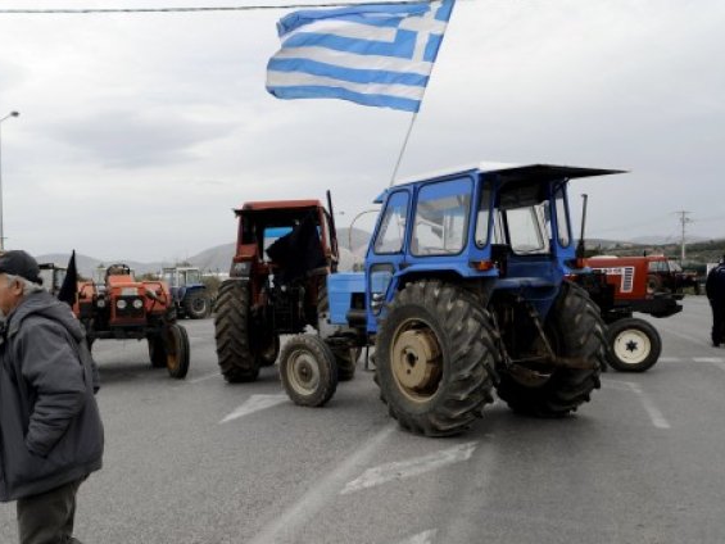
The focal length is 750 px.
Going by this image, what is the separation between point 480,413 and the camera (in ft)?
21.9

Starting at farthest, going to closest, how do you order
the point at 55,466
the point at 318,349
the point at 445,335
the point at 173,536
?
the point at 318,349 > the point at 445,335 > the point at 173,536 > the point at 55,466

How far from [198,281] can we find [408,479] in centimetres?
2756

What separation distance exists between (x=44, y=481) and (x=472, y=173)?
4827 millimetres

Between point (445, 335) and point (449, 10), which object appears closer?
point (445, 335)

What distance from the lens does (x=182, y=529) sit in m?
4.57

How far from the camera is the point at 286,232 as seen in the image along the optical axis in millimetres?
12096

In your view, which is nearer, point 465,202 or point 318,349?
point 465,202

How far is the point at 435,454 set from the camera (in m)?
6.25

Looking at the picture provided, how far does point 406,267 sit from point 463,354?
1.41m

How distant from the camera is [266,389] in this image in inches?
401

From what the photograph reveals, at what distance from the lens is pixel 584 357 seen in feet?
23.8

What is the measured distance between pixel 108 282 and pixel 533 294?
7791 mm

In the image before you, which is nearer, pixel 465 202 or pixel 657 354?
pixel 465 202

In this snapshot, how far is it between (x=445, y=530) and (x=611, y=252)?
54331 millimetres

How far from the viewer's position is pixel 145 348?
57.1 feet

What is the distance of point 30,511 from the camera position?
3.11 m

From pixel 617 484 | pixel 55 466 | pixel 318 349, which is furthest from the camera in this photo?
pixel 318 349

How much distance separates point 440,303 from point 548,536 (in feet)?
9.09

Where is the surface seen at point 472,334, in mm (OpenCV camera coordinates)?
(952, 537, 6489)

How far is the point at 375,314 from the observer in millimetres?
8140

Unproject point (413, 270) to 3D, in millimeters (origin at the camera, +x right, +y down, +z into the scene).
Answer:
(497, -18, 7285)

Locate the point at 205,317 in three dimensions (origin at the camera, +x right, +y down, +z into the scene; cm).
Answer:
(-662, 193, 3191)
